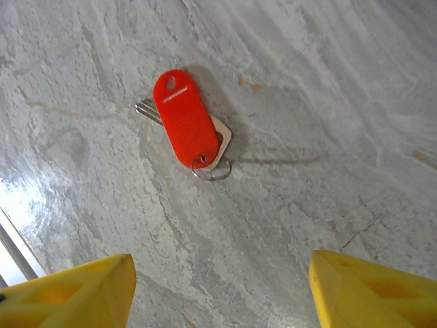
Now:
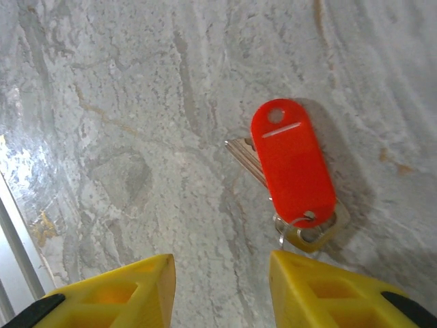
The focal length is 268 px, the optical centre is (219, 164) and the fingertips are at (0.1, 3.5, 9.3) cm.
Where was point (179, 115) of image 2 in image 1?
[98, 90]
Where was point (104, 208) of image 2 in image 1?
[60, 181]
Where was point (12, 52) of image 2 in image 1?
out of view
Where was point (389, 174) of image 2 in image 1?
[248, 94]
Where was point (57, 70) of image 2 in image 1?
[3, 80]
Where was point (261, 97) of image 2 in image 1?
[151, 60]
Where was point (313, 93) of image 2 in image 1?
[185, 47]
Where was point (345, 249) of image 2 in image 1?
[231, 160]
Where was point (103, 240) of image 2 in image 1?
[64, 207]
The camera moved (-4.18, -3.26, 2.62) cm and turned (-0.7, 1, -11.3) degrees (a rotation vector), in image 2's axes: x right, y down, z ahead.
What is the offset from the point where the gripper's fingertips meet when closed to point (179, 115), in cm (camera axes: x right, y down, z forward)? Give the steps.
Match in image 1: (98, 90)
Lens distortion: small
Corrected for the turn = (98, 90) rotated by (0.7, -1, 11.3) degrees = (109, 63)
Parallax in x = 109 - 179 = -70 px
Pixels from centre = 109 - 219 = -110 px
Depth = (focal length * move right - pixels from centre * move ahead) / parallax = (268 * (-4.18) - (-110) * 2.62) / (-70) = (-1120.24 - (-288.2)) / (-70) = -832.04 / (-70) = 11.9 cm
Right of the camera = (x - centre x) * depth / focal length = (179 - 219) * 11.9 / 268 = -1.8 cm
Down from the camera = (y - centre y) * depth / focal length = (115 - 164) * 11.9 / 268 = -2.2 cm
From the fingertips = (right, down, depth) - fingertips = (-1.8, -2.2, 11.9) - (0.1, 3.5, 9.3) = (-1.9, -5.7, 2.6) cm
Is that point where the fingertips would close? no
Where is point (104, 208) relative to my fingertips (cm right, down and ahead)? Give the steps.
Match in image 1: (60, 181)
Lens distortion: small
Corrected for the turn = (60, 181) rotated by (0.7, -1, 11.3) degrees = (54, 146)
Parallax in y = 146 - 208 = -62 px
Pixels from centre = 146 - 164 = -18 px
Depth = (focal length * move down - pixels from centre * move ahead) / parallax = (268 * (-3.26) - (-18) * 2.62) / (-62) = (-873.68 - (-47.16)) / (-62) = -826.52 / (-62) = 13.3 cm
Right of the camera = (x - centre x) * depth / focal length = (104 - 219) * 13.3 / 268 = -5.7 cm
Down from the camera = (y - centre y) * depth / focal length = (208 - 164) * 13.3 / 268 = 2.2 cm
From the fingertips = (right, down, depth) - fingertips = (-5.7, 2.2, 13.3) - (0.1, 3.5, 9.3) = (-5.8, -1.3, 4.0) cm
Is that point where the fingertips would close? no
